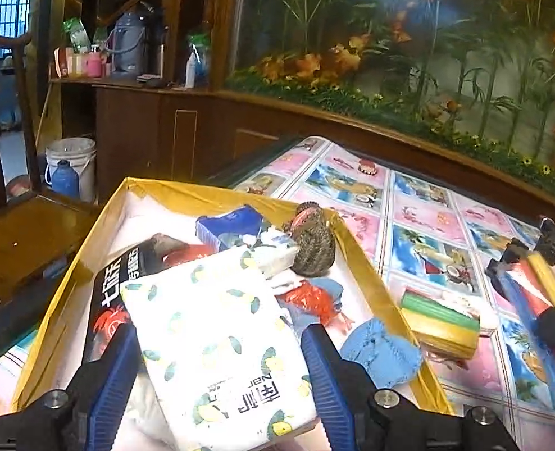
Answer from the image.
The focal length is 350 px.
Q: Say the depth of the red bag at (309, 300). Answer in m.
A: 0.250
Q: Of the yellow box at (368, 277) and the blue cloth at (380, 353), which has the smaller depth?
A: blue cloth
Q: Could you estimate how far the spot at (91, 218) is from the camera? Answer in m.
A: 0.827
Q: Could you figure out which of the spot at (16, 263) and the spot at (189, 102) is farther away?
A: spot at (189, 102)
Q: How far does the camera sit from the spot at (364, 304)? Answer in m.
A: 0.294
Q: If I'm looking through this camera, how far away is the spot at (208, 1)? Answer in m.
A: 1.469
